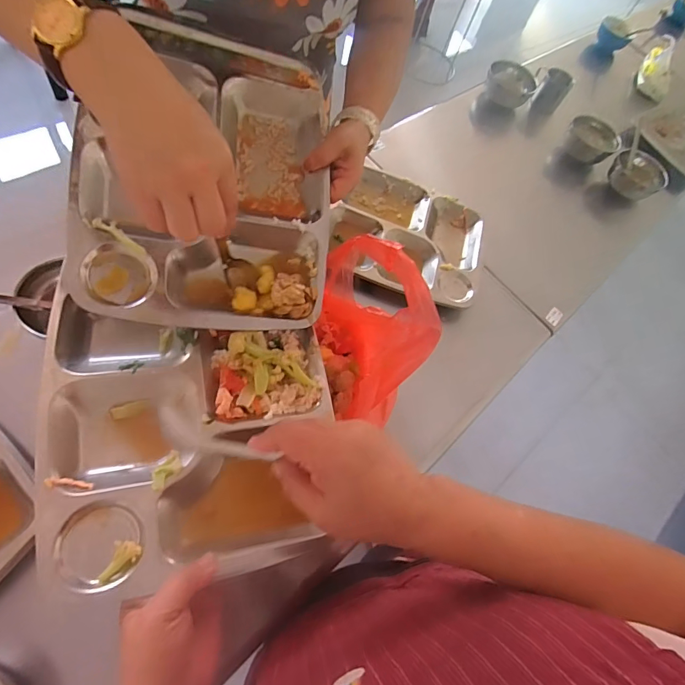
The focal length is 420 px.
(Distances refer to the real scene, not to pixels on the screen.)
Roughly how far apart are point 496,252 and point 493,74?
1.542ft

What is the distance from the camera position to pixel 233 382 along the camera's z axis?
41.6cm

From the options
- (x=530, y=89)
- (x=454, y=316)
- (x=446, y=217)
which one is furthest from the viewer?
(x=530, y=89)

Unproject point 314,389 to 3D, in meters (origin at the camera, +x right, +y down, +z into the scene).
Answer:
(-0.029, 0.048, 0.436)

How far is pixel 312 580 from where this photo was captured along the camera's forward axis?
1.746 ft

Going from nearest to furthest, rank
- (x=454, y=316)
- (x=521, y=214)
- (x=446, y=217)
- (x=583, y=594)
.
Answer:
(x=583, y=594)
(x=454, y=316)
(x=446, y=217)
(x=521, y=214)

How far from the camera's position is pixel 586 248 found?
1.210 meters

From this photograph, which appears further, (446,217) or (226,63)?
(446,217)

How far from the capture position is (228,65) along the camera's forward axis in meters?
0.499

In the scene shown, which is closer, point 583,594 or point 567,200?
point 583,594

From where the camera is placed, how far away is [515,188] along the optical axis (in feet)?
4.006

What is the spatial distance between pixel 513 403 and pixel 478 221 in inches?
57.60

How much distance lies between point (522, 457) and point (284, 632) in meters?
1.897

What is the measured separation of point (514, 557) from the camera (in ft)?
0.860

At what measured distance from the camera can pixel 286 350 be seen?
45.6cm

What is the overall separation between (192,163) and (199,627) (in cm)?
33.0

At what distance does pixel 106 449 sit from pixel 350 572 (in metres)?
0.316

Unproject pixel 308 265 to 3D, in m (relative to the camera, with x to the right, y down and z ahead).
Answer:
(-0.038, -0.085, 0.471)

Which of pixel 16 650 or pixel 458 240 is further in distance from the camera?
pixel 458 240

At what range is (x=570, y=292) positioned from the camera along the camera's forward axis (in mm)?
1271

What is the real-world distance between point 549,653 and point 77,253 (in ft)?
1.482

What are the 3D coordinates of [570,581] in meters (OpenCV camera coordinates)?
(0.136, 0.143, 0.255)

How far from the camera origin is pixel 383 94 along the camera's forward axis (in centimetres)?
58.5
